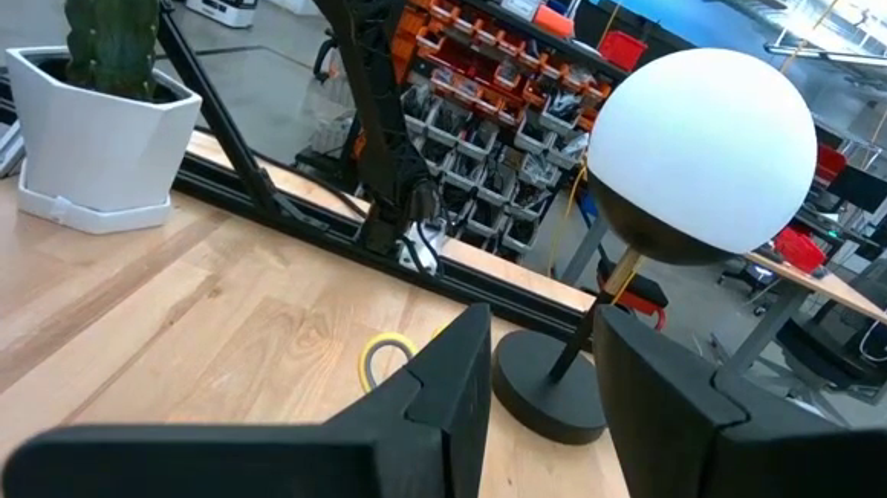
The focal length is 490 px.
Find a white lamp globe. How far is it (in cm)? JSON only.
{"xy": [701, 150], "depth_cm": 39.8}
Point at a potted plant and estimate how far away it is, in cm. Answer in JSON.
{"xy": [107, 113], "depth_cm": 42.5}
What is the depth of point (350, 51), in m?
0.44
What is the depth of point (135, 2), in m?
0.43
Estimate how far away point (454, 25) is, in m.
2.05
